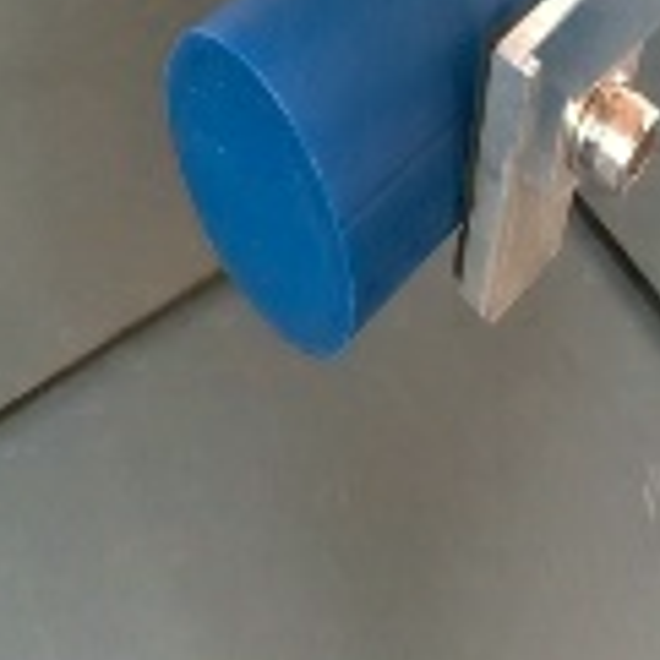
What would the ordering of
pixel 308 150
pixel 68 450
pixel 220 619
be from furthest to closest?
pixel 68 450 → pixel 220 619 → pixel 308 150

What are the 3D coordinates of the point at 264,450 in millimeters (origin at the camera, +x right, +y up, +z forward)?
(-24, -34, 320)

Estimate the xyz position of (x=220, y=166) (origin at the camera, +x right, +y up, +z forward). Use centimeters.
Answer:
(-1.6, 1.8, 12.8)

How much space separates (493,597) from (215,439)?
0.110m

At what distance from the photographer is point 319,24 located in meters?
0.115

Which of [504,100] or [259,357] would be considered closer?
[504,100]

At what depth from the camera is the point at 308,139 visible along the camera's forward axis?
0.109 m

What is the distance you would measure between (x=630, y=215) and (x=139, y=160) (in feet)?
0.659

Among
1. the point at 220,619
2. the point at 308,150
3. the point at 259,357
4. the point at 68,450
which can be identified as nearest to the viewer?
the point at 308,150

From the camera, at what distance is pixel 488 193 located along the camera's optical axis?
4.62 inches

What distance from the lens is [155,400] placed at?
1.071ft

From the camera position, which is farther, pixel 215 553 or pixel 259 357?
pixel 259 357

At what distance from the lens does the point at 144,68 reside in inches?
12.61

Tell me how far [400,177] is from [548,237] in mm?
27

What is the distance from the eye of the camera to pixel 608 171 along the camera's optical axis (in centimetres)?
11.0

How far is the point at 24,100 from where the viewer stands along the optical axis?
0.303m

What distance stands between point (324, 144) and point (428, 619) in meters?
0.209

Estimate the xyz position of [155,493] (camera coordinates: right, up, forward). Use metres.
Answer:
(-0.063, -0.044, 0.310)

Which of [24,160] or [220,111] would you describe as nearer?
[220,111]

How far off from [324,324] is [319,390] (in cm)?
20.9

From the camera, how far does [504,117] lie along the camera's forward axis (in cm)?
11.1

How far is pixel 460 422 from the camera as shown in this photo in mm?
328

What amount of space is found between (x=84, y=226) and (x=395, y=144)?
0.741 ft
